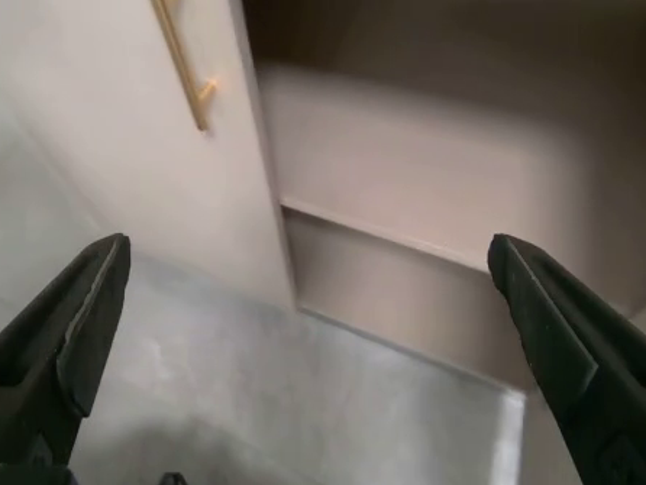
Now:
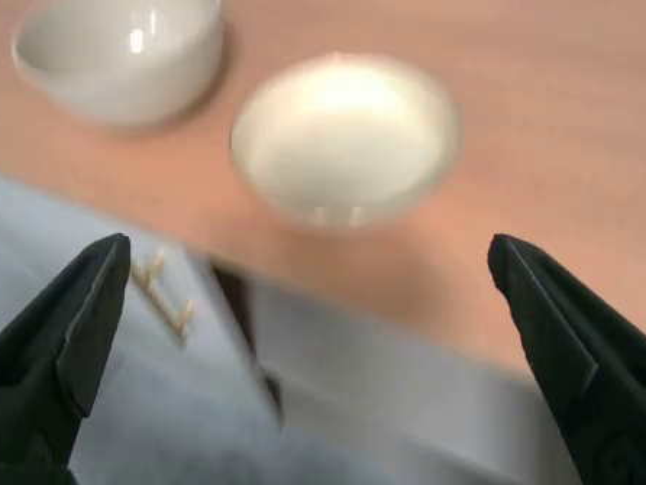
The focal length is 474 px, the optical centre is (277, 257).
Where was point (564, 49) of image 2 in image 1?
out of view
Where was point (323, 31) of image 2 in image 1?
out of view
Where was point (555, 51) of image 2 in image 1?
out of view
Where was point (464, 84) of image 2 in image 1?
out of view
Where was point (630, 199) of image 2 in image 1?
out of view
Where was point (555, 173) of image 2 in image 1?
out of view
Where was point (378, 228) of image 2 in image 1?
out of view
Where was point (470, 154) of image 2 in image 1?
out of view
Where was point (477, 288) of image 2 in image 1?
out of view
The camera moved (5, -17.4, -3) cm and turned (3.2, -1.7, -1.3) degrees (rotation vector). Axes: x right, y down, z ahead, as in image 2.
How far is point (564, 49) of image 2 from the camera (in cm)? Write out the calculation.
In image 1: out of view, so can't triangulate
Estimated depth ≈ 33.9 cm
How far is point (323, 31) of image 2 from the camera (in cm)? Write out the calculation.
In image 1: out of view, so can't triangulate
Estimated depth ≈ 37.0 cm
